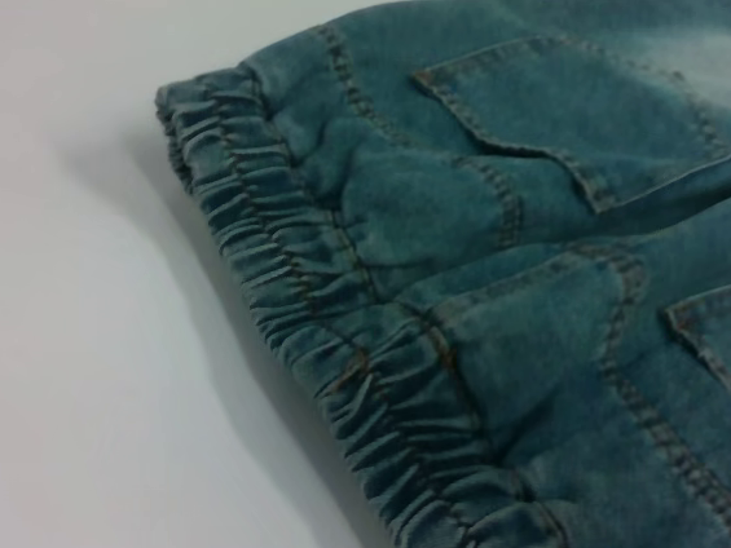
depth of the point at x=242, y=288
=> It's roughly 0.267 m from the lens.
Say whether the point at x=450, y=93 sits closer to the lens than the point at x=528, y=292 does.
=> nope
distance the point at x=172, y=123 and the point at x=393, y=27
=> Looks like 0.123 m.
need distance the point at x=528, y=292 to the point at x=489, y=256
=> 0.022 m or so.
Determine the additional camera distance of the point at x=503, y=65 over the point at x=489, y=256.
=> 0.097 m farther.
